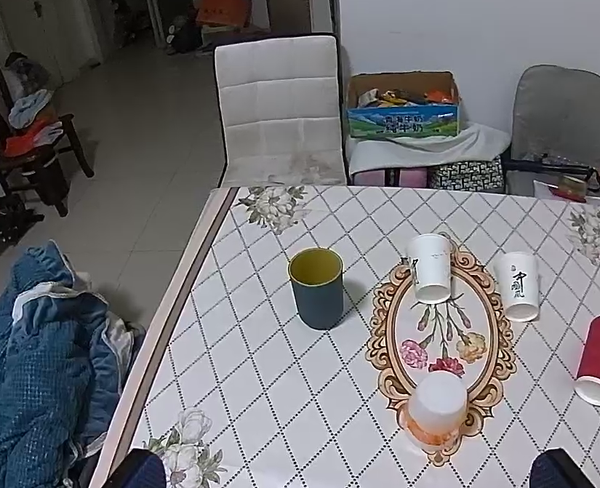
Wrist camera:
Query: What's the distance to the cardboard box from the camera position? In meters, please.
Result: Approximately 1.270m.
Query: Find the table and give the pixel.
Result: column 269, row 410
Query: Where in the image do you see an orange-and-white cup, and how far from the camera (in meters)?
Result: column 436, row 412, 0.436m
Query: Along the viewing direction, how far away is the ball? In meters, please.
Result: Not in this picture.
